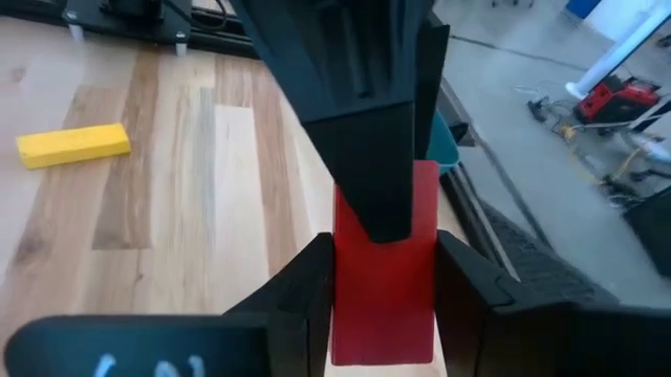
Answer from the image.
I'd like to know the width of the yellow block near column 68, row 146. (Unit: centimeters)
roughly 2.7 centimeters

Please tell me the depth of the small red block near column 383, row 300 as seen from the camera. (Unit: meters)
Around 0.097 meters.

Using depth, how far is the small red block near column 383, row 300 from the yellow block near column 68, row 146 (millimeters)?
Roughly 312 millimeters.

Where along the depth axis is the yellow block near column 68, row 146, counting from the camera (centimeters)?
That's 28.3 centimeters.

